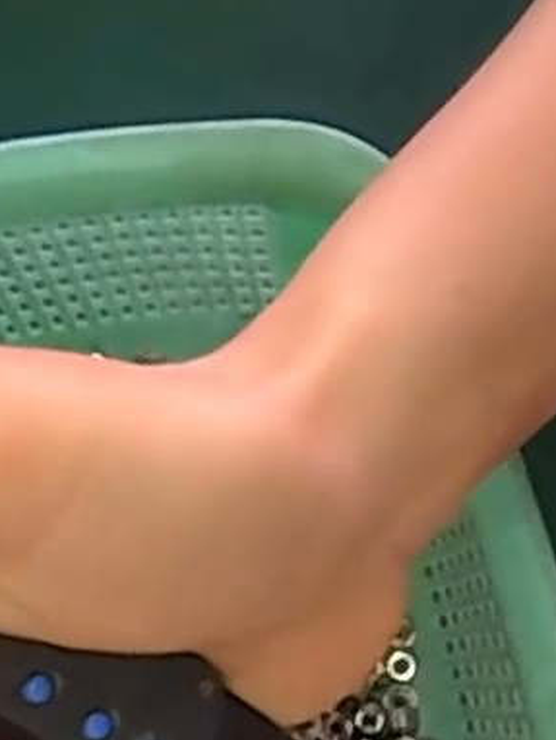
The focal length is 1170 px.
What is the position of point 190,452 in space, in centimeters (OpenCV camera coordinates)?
(-1.0, 1.0, 14.1)

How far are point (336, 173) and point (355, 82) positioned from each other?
0.559ft

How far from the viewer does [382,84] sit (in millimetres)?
412

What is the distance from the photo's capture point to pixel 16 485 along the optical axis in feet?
0.439

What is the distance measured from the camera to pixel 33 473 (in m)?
0.134

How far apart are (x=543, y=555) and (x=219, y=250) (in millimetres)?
106

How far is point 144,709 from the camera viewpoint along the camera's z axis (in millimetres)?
159

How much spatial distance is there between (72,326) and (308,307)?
5.81 inches

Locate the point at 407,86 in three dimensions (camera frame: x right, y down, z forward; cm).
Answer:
(4.7, -10.2, 41.3)

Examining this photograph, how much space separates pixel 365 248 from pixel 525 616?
0.093 meters

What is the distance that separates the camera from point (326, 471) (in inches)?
6.01

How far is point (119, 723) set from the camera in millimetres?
156

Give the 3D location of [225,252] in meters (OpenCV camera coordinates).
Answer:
(-0.012, -0.029, 0.282)

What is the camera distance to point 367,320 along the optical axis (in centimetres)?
16.8

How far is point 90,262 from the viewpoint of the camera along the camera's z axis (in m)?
0.284

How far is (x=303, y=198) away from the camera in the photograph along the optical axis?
0.834 ft
